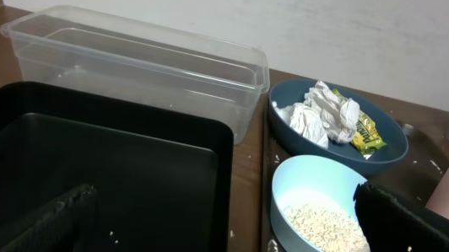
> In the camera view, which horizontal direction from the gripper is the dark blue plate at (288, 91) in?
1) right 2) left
1
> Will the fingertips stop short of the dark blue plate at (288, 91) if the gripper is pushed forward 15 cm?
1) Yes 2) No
1
